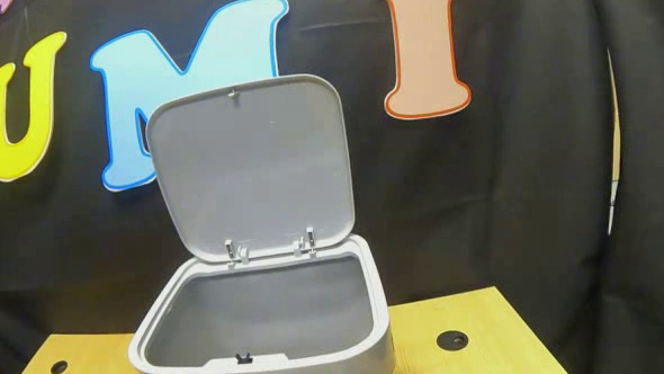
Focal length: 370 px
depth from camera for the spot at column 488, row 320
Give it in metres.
about 0.577 metres
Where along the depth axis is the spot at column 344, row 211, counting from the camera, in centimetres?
about 37.7 centimetres
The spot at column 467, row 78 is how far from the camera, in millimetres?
about 594 millimetres
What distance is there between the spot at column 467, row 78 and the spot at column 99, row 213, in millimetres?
about 736 millimetres
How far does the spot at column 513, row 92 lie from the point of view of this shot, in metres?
about 0.598 metres
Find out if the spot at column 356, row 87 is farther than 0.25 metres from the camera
yes
